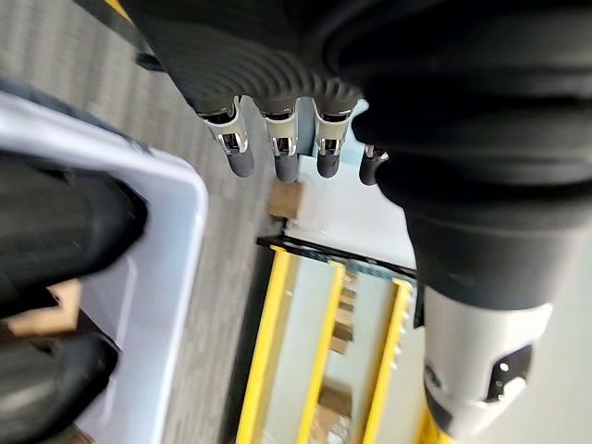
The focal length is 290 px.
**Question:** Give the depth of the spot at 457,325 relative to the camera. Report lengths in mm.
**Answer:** Estimated at 63 mm.

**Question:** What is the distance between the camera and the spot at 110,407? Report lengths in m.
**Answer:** Close to 0.391 m.

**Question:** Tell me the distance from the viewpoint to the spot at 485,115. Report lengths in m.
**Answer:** That's 0.045 m.

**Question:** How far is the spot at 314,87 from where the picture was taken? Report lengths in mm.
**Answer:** Somewhere near 85 mm.

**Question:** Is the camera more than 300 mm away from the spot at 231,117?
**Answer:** no

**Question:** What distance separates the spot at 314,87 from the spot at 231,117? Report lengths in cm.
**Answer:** ~5.5 cm

